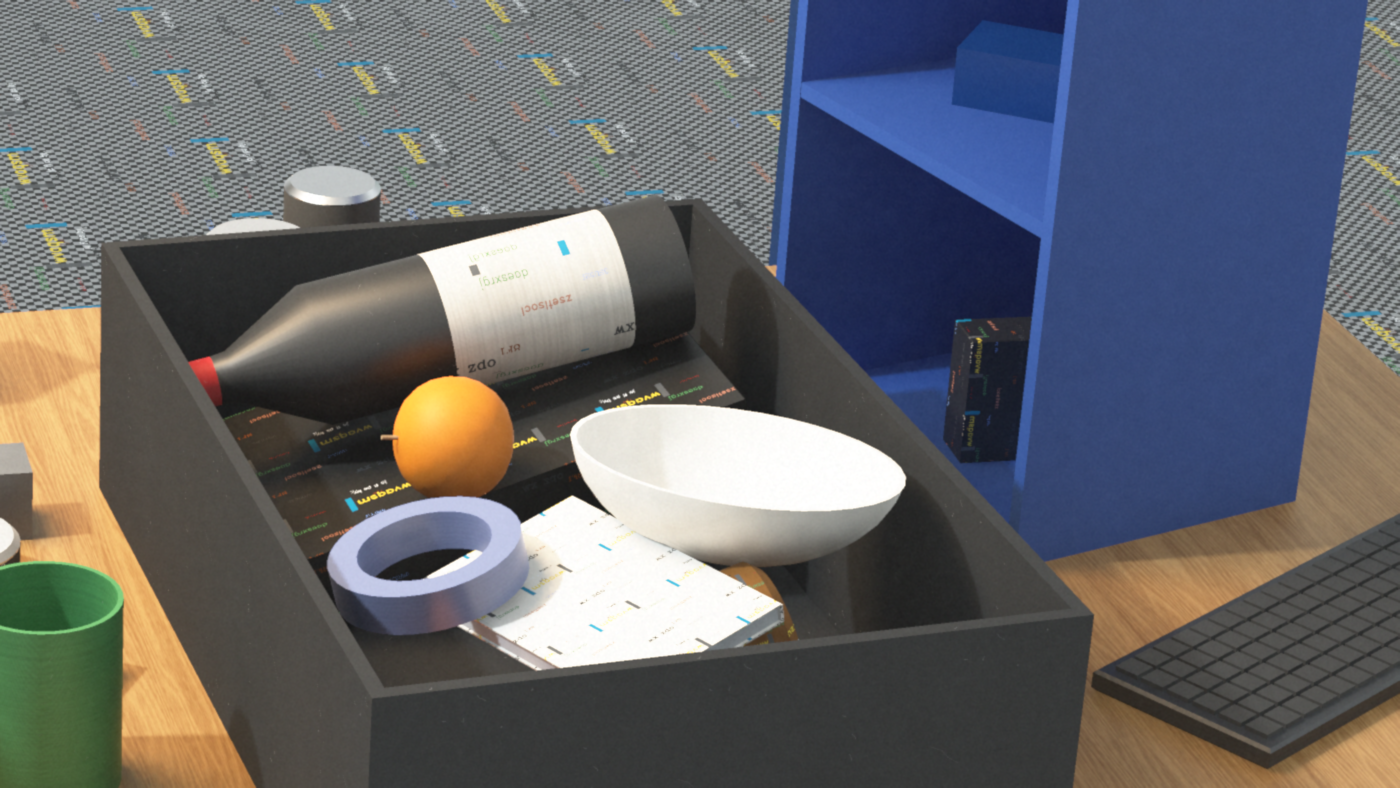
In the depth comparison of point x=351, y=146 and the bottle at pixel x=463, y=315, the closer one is the bottle at pixel x=463, y=315.
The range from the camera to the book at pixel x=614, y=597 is 222cm.
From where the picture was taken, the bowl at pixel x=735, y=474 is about 239cm away.
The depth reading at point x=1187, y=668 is 245cm.
